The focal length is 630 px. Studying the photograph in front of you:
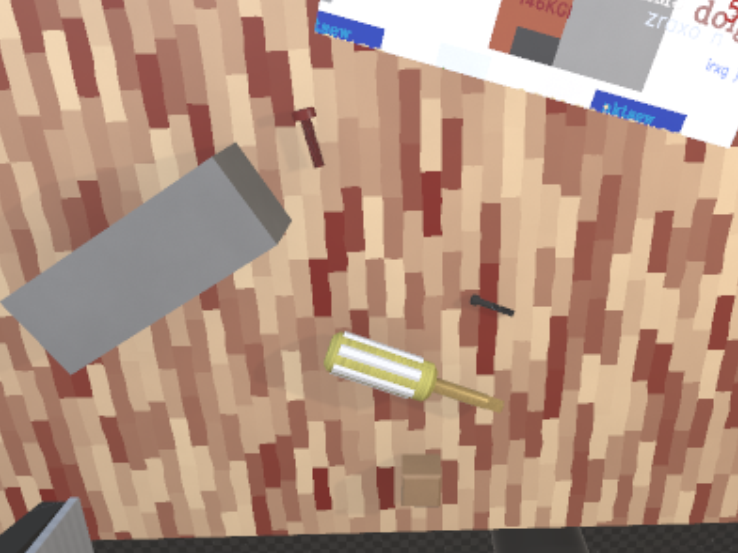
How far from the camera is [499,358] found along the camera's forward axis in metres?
0.35

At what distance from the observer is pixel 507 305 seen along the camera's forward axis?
1.126 ft

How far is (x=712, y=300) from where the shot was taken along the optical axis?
33.5 centimetres

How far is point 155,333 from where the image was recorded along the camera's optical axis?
0.36 meters

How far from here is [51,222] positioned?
34.1 centimetres

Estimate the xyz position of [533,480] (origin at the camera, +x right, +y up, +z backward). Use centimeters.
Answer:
(10.4, -12.9, -38.3)

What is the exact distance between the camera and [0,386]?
377mm

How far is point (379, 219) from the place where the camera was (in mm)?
331

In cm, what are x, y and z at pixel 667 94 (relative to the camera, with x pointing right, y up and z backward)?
(14.4, 8.7, -30.1)

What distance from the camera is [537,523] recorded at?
395 mm
